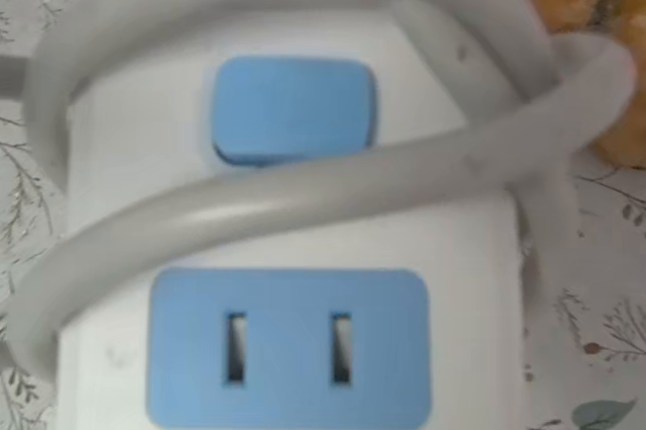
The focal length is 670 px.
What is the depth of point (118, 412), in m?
0.076
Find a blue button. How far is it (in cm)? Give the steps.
Position in the image: (292, 107)
Opposite edges: (212, 111), (374, 111)
Size in the image = 374 - 212 = 162 px
Physical size: about 1.9 cm
Depth = focal length * physical size / size in the image = 670 * 1.9 / 162 = 7.9 cm
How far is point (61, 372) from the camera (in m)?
0.077
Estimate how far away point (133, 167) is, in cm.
8.0
